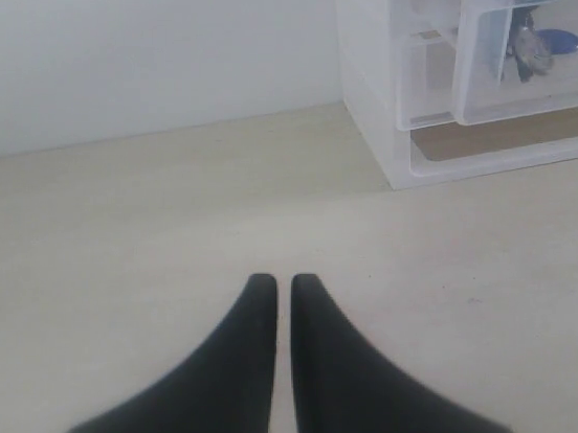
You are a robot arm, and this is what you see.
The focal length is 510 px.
Between pixel x=221, y=366 and pixel x=191, y=231, which is nearer the lens? Reply in plain English.
Answer:
pixel x=221, y=366
I need the depth offset of pixel x=40, y=73 relative to pixel x=86, y=346, please. Reply in plain English.
Answer:
Something like 8.3in.
is pixel x=510, y=137 behind pixel x=131, y=269 depth-wise
Yes or no?
Answer:
yes
how far between pixel x=86, y=346 and pixel x=40, y=73
Reply in plain English.
Answer:
Roughly 14.2in.
depth from camera for pixel x=2, y=309
Reply in plain English.
Answer:
About 16.9in.
